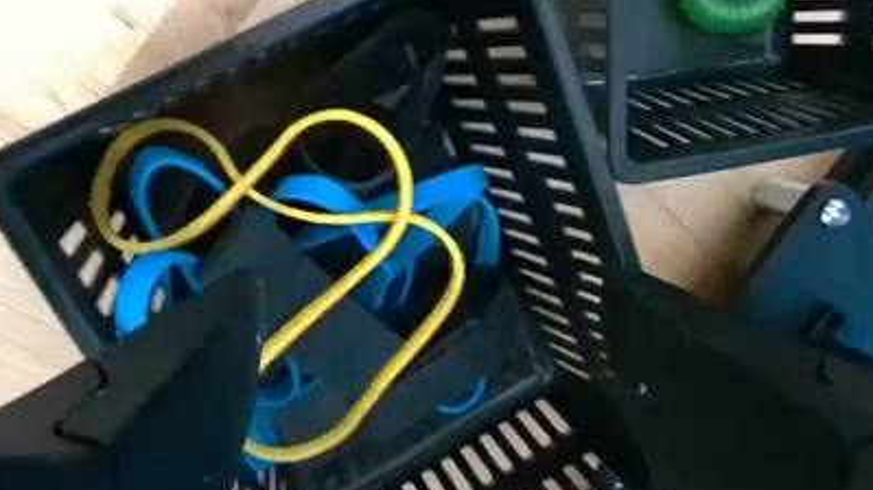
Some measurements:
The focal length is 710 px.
How far the fingers are from the green coil? (in mm) Just the number.
Answer:
151
